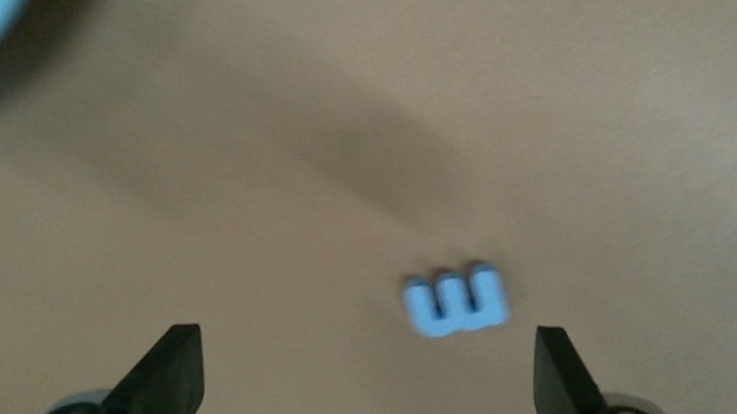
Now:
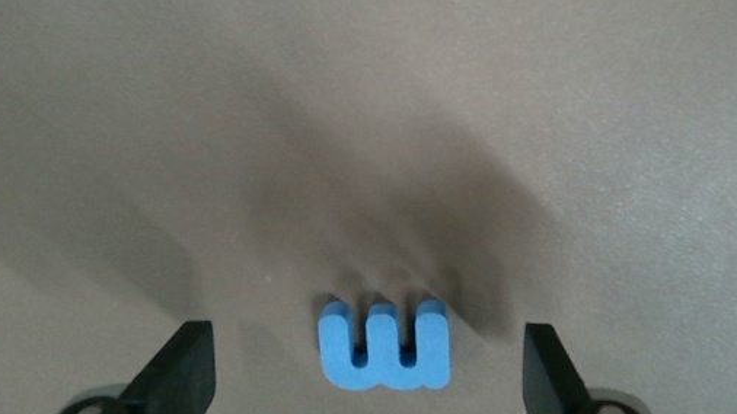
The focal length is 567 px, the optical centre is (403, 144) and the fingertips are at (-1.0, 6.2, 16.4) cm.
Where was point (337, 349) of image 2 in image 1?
[419, 310]
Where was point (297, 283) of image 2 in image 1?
[384, 267]
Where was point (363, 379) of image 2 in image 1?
[442, 328]
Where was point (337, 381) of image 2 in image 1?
[423, 332]
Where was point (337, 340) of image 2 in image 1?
[418, 304]
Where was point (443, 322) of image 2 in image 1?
[495, 276]
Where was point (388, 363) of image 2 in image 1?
[458, 313]
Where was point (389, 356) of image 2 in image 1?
[458, 308]
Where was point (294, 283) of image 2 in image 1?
[382, 267]
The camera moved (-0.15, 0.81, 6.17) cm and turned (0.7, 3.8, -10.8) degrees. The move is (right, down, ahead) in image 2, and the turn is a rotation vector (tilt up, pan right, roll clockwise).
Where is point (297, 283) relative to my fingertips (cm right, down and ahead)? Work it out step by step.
In image 1: (384, 267)
Lens distortion: small
With the camera's turn undone = (384, 267) rotated by (-0.7, -3.8, 10.8) degrees = (323, 266)
Shift in x = 323 − 297 = 26 px
Pixels from centre = 323 − 403 = -80 px
Depth = (focal length × move right − pixels from centre × move ahead) ÷ shift = (567 × (-0.15) − (-80) × 6.17) ÷ 26 = (-85.05 − (-493.6)) ÷ 26 = 408.55 ÷ 26 = 15.7 cm
Right of the camera = (x − centre x) × depth ÷ focal length = (297 − 403) × 15.7 ÷ 567 = -2.9 cm
Down from the camera = (y − centre y) × depth ÷ focal length = (283 − 144) × 15.7 ÷ 567 = 3.8 cm
From the fingertips = (right, down, depth) − fingertips = (-2.9, 3.8, 15.7) − (-1.0, 6.2, 16.4) = (-1.9, -2.4, -0.7) cm
Between the fingers? no
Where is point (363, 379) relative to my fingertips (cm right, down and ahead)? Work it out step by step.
In image 1: (442, 328)
Lens distortion: small
With the camera's turn undone = (442, 328) rotated by (-0.7, -3.8, 10.8) degrees = (369, 336)
Shift in y = 336 − 379 = -43 px
Pixels from centre = 336 − 144 = 192 px
Depth = (focal length × move down − pixels from centre × move ahead) ÷ shift = (567 × 0.81 − 192 × 6.17) ÷ (-43) = (459.27 − 1184.64) ÷ (-43) = -725.37 ÷ (-43) = 16.9 cm
Right of the camera = (x − centre x) × depth ÷ focal length = (363 − 403) × 16.9 ÷ 567 = -1.2 cm
Down from the camera = (y − centre y) × depth ÷ focal length = (379 − 144) × 16.9 ÷ 567 = 7.0 cm
From the fingertips = (right, down, depth) − fingertips = (-1.2, 7.0, 16.9) − (-1.0, 6.2, 16.4) = (-0.2, 0.8, 0.5) cm
Between the fingers? yes
